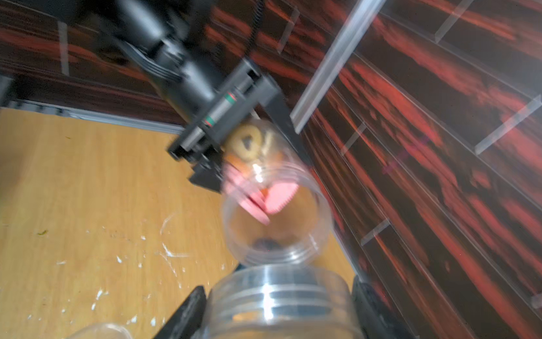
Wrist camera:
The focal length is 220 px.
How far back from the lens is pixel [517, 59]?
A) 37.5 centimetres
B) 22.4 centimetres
A) 37.5 centimetres
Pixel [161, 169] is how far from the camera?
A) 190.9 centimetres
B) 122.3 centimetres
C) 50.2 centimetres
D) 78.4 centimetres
C) 50.2 centimetres
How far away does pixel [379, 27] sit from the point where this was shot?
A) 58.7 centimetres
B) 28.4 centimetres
A) 58.7 centimetres
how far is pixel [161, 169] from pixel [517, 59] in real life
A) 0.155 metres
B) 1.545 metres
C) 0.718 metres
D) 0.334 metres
C) 0.718 metres
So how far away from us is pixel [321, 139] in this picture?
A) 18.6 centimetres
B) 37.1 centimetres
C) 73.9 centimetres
C) 73.9 centimetres
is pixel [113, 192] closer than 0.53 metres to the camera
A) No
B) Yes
B) Yes
